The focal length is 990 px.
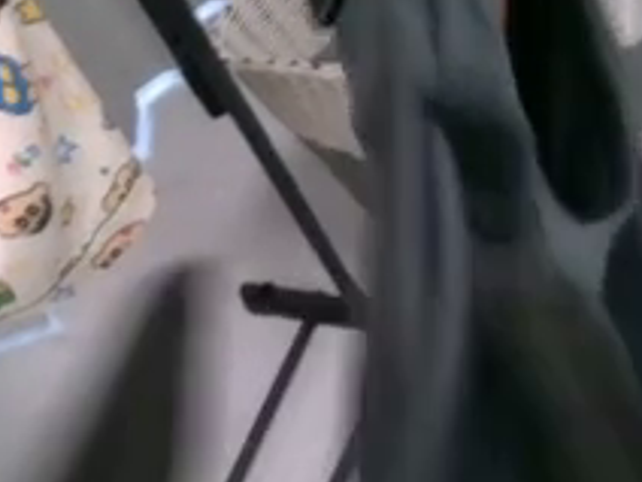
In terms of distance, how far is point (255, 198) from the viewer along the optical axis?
161.6 cm

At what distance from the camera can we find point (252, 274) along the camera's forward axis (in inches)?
59.48

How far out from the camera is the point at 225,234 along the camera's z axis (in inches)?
62.34

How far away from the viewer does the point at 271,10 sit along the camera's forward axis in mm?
1232

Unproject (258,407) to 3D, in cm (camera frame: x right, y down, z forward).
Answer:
(-8.8, 23.6, 135.8)

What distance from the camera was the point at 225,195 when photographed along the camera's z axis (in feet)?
5.379

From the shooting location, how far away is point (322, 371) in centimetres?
136.5

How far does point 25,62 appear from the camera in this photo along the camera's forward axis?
0.648 meters

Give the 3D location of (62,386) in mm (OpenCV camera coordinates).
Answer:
(-415, 235, 1532)

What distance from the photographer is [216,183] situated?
5.482 ft

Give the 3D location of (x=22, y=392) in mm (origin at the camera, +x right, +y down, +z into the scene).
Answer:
(-485, 248, 1550)

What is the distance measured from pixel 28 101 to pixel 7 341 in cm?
105.4

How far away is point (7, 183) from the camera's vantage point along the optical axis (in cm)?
69.0
